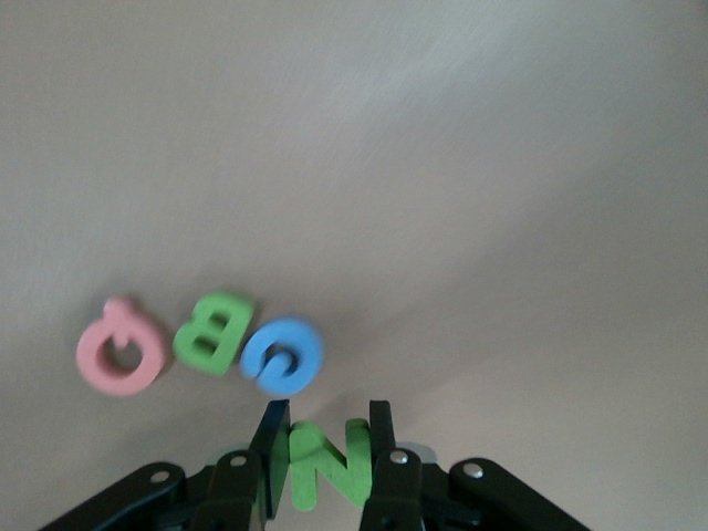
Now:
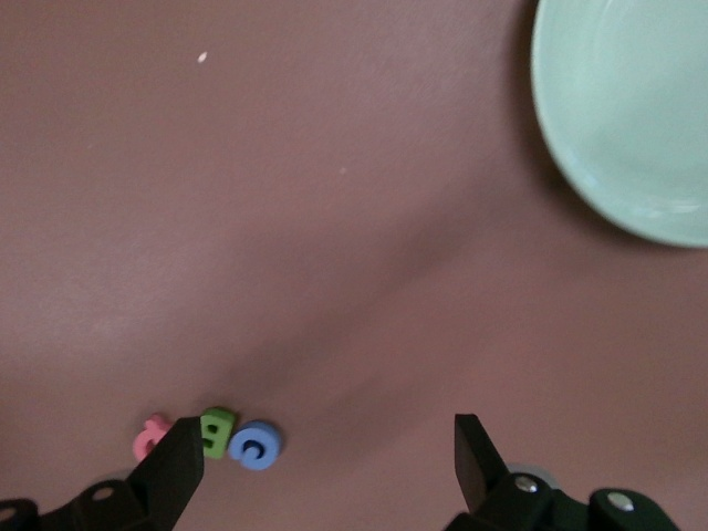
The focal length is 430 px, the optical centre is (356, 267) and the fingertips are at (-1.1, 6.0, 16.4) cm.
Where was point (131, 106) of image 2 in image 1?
out of view
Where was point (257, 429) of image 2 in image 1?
[291, 325]
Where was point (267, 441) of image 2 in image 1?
[304, 346]
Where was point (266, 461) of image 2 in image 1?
[297, 382]
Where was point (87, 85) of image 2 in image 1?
out of view
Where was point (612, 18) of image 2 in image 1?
out of view
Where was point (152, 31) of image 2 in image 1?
out of view
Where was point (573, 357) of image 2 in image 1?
out of view
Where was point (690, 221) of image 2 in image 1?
out of view
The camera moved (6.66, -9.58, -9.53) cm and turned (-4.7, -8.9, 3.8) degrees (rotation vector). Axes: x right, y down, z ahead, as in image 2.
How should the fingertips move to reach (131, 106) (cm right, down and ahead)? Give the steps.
Same point in image 1: out of view, so can't triangulate
Depth ≈ 23.8 cm
Right of the camera ≈ -12.6 cm
Down from the camera ≈ -9.0 cm
From the fingertips = (right, down, depth) - fingertips = (-12.6, -9.0, 23.8) - (-1.1, 6.0, 16.4) = (-11.5, -15.0, 7.4) cm
Would closing now pinch that exact spot? no
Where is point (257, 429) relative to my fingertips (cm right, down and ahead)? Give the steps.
Same point in image 1: (291, 325)
Lens distortion: small
With the camera's turn undone = (291, 325) rotated by (4.7, 8.9, -3.8) degrees = (361, 291)
Parallax in y = 291 - 429 = -138 px
Pixels from centre = 291 - 267 = 24 px
Depth = (focal length · move down - pixels from centre · move ahead) / parallax = (430 · (-9.58) - 24 · (-9.53)) / (-138) = (-4119.4 - (-228.72)) / (-138) = -3890.68 / (-138) = 28.2 cm
Right of the camera = (x - centre x) · depth / focal length = (257 - 356) · 28.2 / 430 = -6.5 cm
Down from the camera = (y - centre y) · depth / focal length = (429 - 267) · 28.2 / 430 = 10.6 cm
From the fingertips = (right, down, depth) - fingertips = (-6.5, 10.6, 28.2) - (-1.1, 6.0, 16.4) = (-5.4, 4.6, 11.8) cm
Would closing now pinch that exact spot? no
